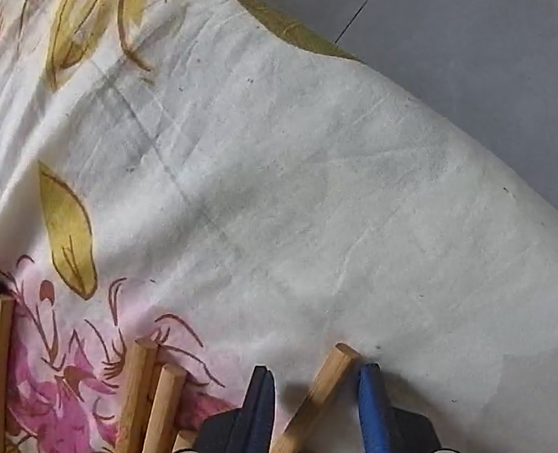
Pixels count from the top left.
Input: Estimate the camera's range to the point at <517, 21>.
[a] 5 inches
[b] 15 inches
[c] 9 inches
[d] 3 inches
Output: [b]
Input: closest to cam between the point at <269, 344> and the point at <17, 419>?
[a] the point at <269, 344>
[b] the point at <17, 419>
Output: [a]
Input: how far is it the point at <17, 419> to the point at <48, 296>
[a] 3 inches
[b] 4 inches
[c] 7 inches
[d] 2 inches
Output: [a]
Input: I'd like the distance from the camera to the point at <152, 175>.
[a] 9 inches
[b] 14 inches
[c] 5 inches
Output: [c]
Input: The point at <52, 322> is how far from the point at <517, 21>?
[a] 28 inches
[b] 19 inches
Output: [b]
